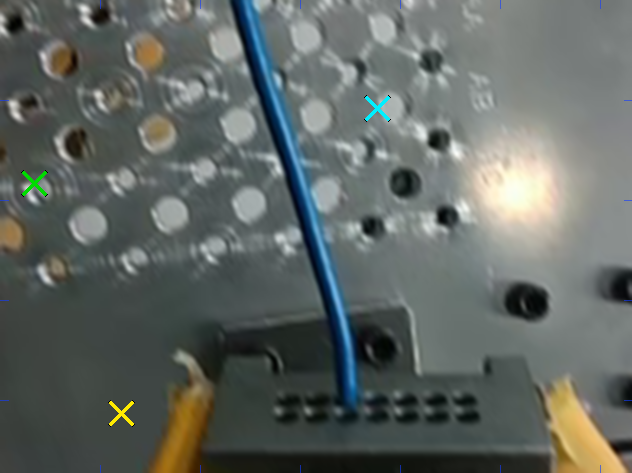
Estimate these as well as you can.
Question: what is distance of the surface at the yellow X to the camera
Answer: 0.25 m

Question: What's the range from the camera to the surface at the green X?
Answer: 0.24 m

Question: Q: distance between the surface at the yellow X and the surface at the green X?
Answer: 0.06 m

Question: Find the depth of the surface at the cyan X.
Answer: 0.25 m

